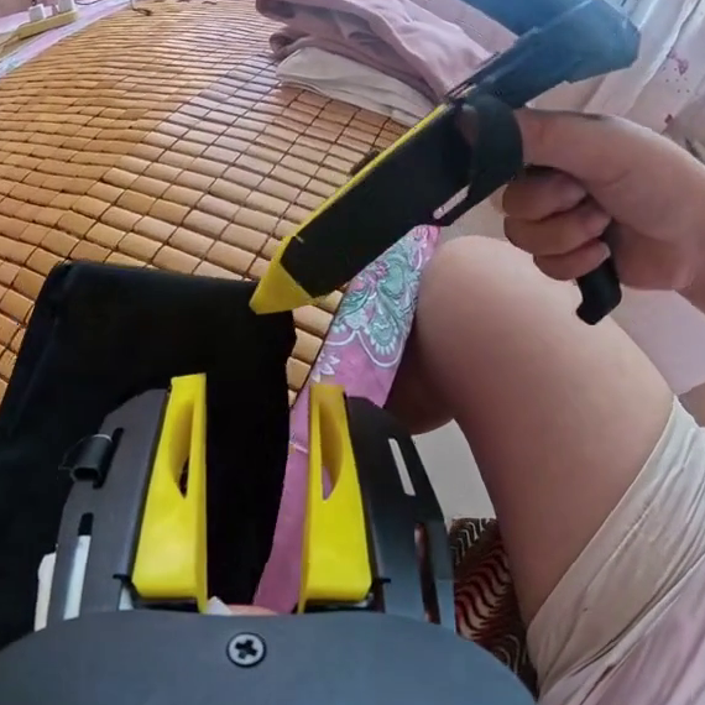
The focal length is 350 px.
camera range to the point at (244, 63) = 19 in
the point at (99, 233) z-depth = 11 in
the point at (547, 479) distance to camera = 10 in
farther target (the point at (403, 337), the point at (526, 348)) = the point at (403, 337)
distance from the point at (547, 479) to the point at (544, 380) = 3 in
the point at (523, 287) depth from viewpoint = 12 in
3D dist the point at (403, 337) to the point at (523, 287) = 5 in
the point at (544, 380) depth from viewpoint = 11 in
